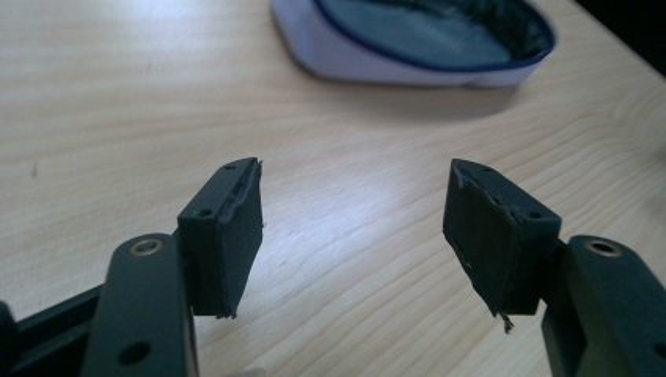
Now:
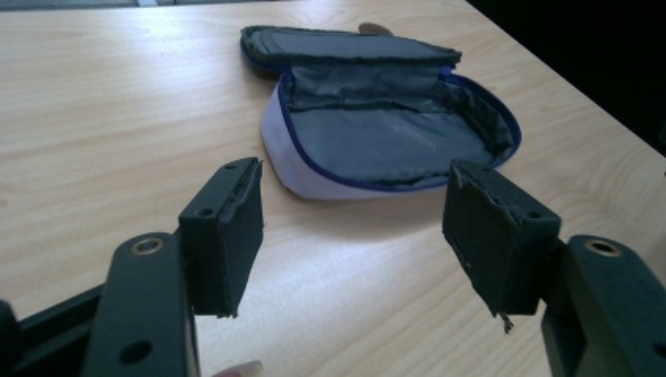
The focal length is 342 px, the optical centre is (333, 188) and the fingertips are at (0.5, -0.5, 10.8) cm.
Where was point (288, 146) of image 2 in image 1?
[305, 8]
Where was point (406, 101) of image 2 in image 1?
[430, 3]
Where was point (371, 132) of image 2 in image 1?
[392, 27]
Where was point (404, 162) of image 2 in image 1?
[426, 56]
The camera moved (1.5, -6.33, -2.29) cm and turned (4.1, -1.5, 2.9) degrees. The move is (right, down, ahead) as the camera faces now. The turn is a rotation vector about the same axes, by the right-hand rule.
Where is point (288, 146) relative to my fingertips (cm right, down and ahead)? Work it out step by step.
Match in image 1: (305, 8)
Lens distortion: small
Without the rotation = (305, 8) rotated by (-4.1, 1.5, -2.9) degrees = (307, 40)
Parallax in y = 40 − 146 = -106 px
Pixels from centre = 40 − 188 = -148 px
Depth = (focal length × move down − pixels from centre × move ahead) ÷ parallax = (342 × (-6.33) − (-148) × (-2.29)) ÷ (-106) = (-2164.86 − 338.92) ÷ (-106) = -2503.78 ÷ (-106) = 23.6 cm
Right of the camera = (x − centre x) × depth ÷ focal length = (288 − 333) × 23.6 ÷ 342 = -3.1 cm
Down from the camera = (y − centre y) × depth ÷ focal length = (146 − 188) × 23.6 ÷ 342 = -2.9 cm
From the fingertips = (right, down, depth) − fingertips = (-3.1, -2.9, 23.6) − (0.5, -0.5, 10.8) = (-3.6, -2.4, 12.8) cm
Between the fingers? no
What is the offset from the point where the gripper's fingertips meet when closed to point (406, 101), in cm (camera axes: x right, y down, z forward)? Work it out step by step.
Match in image 1: (430, 3)
Lens distortion: small
Without the rotation = (430, 3) rotated by (-4.1, 1.5, -2.9) degrees = (427, 28)
Parallax in y = 28 − 101 = -73 px
Pixels from centre = 28 − 188 = -160 px
Depth = (focal length × move down − pixels from centre × move ahead) ÷ parallax = (342 × (-6.33) − (-160) × (-2.29)) ÷ (-73) = (-2164.86 − 366.4) ÷ (-73) = -2531.26 ÷ (-73) = 34.7 cm
Right of the camera = (x − centre x) × depth ÷ focal length = (406 − 333) × 34.7 ÷ 342 = 7.4 cm
Down from the camera = (y − centre y) × depth ÷ focal length = (101 − 188) × 34.7 ÷ 342 = -8.8 cm
From the fingertips = (right, down, depth) − fingertips = (7.4, -8.8, 34.7) − (0.5, -0.5, 10.8) = (6.9, -8.3, 23.9) cm
Between the fingers? no
